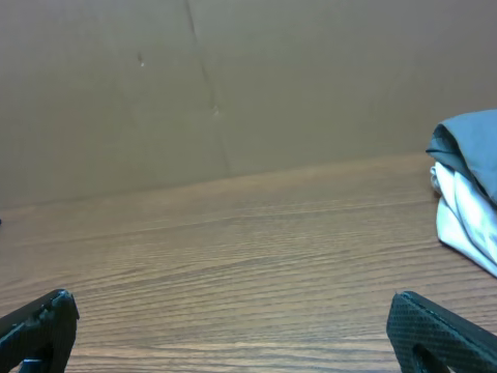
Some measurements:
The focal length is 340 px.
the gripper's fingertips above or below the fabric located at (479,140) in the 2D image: Below.
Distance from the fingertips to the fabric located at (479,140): 37.8 cm.
